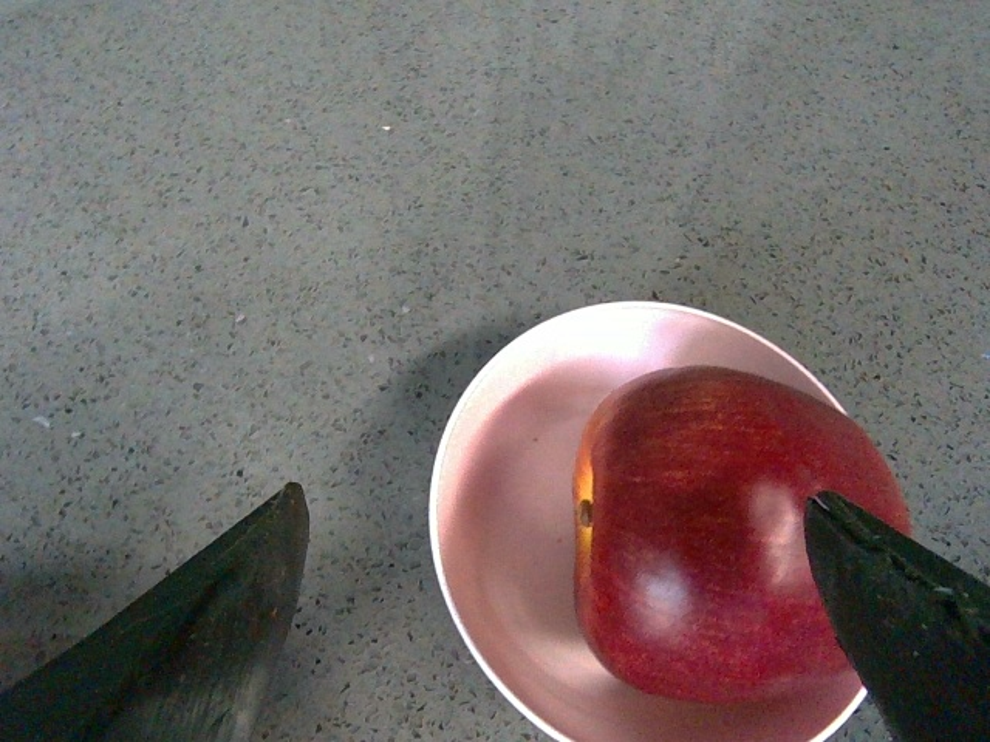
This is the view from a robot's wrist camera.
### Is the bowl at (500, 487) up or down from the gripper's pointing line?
down

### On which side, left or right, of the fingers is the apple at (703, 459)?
right

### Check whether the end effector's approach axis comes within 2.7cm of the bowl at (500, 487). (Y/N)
N.

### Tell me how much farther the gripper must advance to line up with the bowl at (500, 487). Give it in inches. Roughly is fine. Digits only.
3

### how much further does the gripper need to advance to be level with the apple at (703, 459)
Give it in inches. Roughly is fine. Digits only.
1

